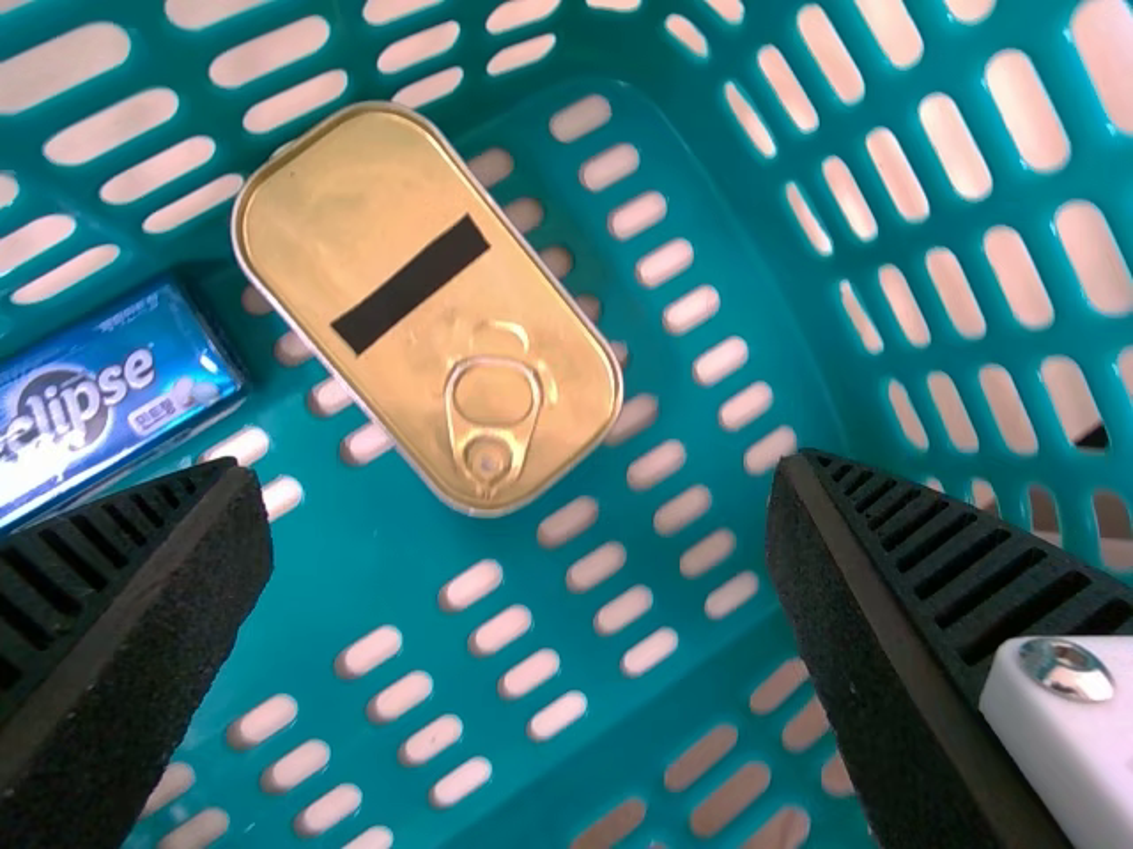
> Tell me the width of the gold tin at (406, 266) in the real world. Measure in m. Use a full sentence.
The estimated width of the gold tin at (406, 266) is 0.055 m.
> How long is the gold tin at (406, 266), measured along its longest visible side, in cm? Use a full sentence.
The estimated length of the gold tin at (406, 266) is 10.1 cm.
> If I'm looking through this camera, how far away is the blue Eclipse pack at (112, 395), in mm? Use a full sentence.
The distance between the lens and the blue Eclipse pack at (112, 395) is 178 mm.
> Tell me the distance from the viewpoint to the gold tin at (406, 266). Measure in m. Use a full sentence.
The depth of the gold tin at (406, 266) is 0.166 m.
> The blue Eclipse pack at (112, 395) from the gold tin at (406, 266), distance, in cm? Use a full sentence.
The actual distance between the blue Eclipse pack at (112, 395) and the gold tin at (406, 266) is close to 8.6 cm.
